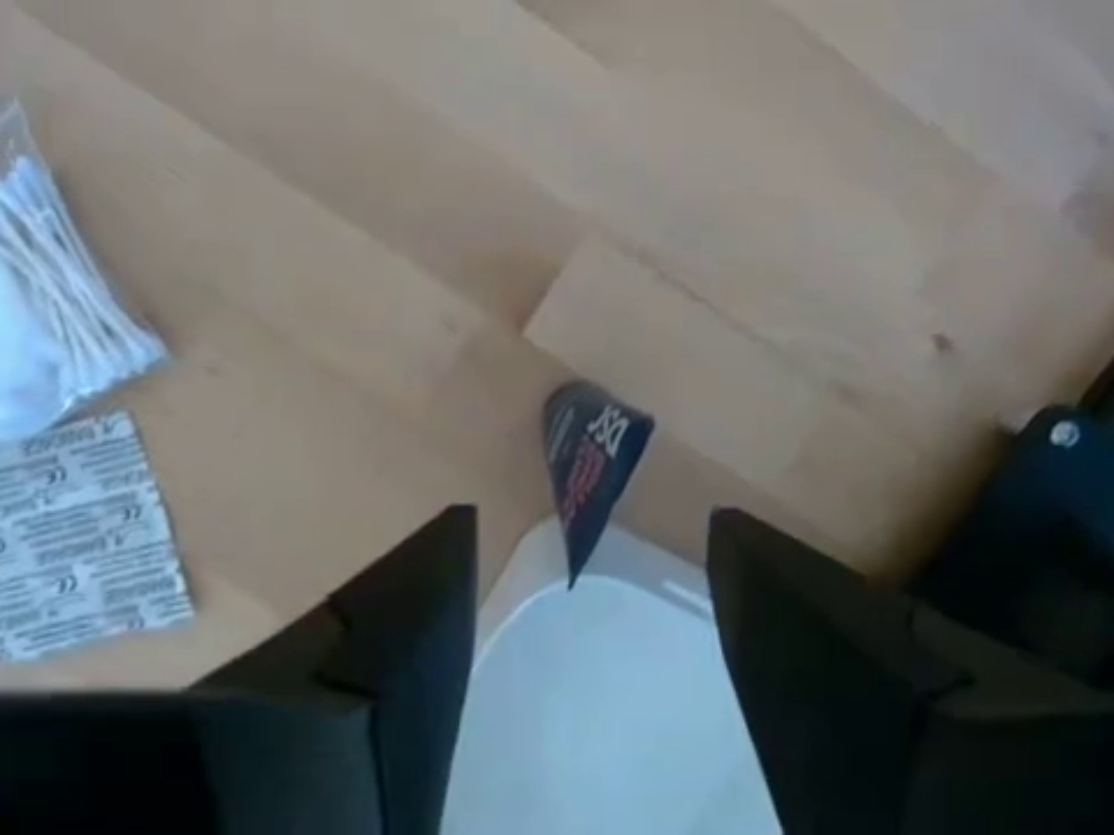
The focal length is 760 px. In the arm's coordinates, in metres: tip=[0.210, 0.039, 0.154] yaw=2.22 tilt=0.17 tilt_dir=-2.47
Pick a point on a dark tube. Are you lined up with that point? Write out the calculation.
Dark tube: at (592, 472)
Going straight down, the gripper lands at: (562, 375)
Gap right in the picture ≈ 0.006 m
Gap up in the picture ≈ -0.013 m
Picture right, in the arm's axes = (cos(yaw), sin(yaw)) = (cos(2.22), sin(2.22)) = (-0.605, 0.797)
Picture up, in the arm's axes = (-sin(yaw), cos(yaw)) = (-0.797, -0.605)
Move = gap right × picture right + gap up × picture up = 0.006 × (-0.605, 0.797) + (-0.013) × (-0.797, -0.605) = (0.007, 0.013) m
New position = tip + move = (0.210, 0.039) + (0.007, 0.013) = (0.217, 0.052) m
Distance to move = √(0.007² + 0.013²) = 0.015 m
Lined up (within 0.02 m)? 0.015 < 0.02, so yes
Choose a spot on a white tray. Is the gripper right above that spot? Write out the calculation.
White tray: at (604, 699)
Going straight down, the gripper lands at: (562, 375)
Gap right in the picture ≈ 0.019 m
Gap up in the picture ≈ -0.131 m
Picture right, in the arm's axes = (cos(yaw), sin(yaw)) = (cos(2.22), sin(2.22)) = (-0.605, 0.797)
Picture up, in the arm's axes = (-sin(yaw), cos(yaw)) = (-0.797, -0.605)
Move = gap right × picture right + gap up × picture up = 0.019 × (-0.605, 0.797) + (-0.131) × (-0.797, -0.605) = (0.093, 0.094) m
New position = tip + move = (0.210, 0.039) + (0.093, 0.094) = (0.303, 0.133) m
Distance to move = √(0.093² + 0.094²) = 0.132 m
Lined up (within 0.02 m)? 0.132 ≥ 0.02, so no
